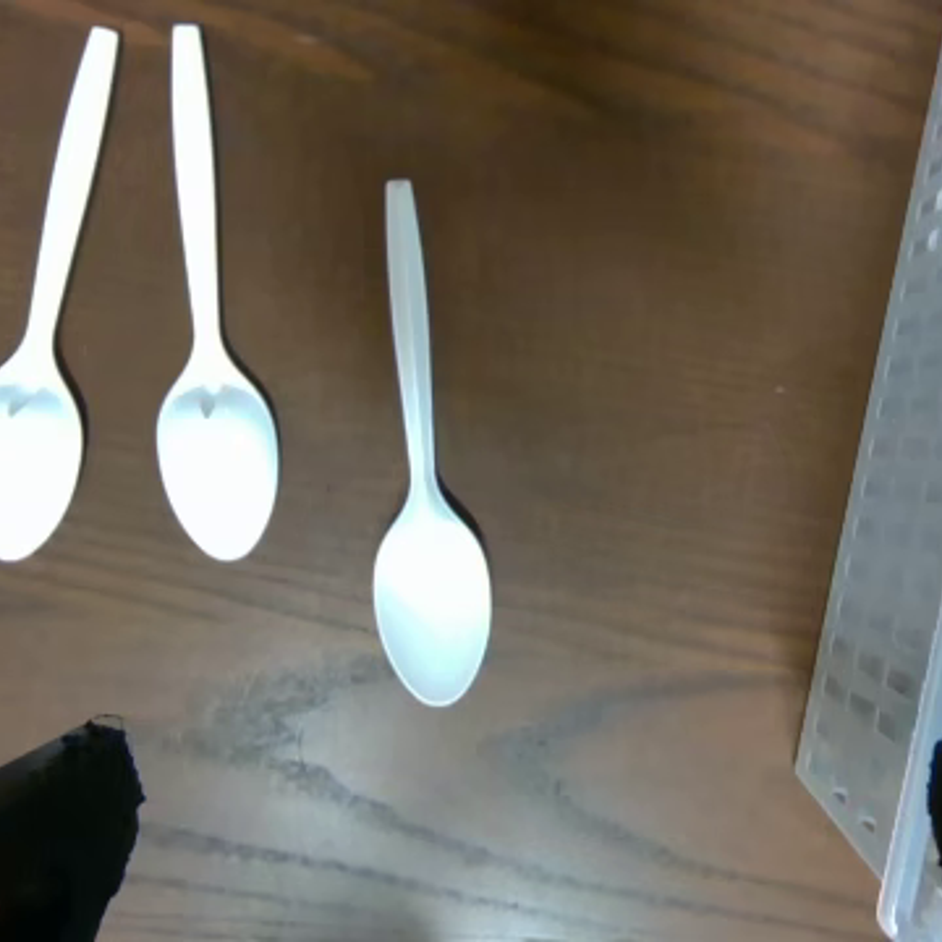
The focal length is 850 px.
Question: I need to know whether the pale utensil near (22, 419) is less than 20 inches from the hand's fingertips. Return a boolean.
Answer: True

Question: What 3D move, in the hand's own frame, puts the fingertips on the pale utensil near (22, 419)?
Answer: 6.2 inches to the left, 1.2 inches down, 6.9 inches forward

